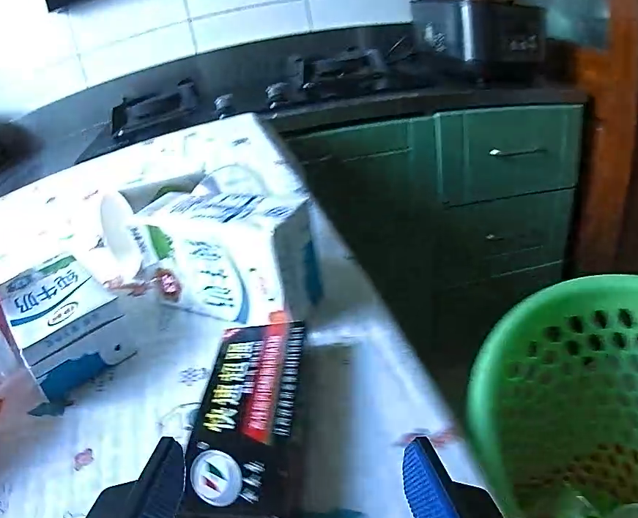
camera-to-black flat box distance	6.9 in
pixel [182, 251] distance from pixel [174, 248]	0.2 in
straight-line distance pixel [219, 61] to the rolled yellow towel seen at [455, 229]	No rolled yellow towel in view
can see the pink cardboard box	No
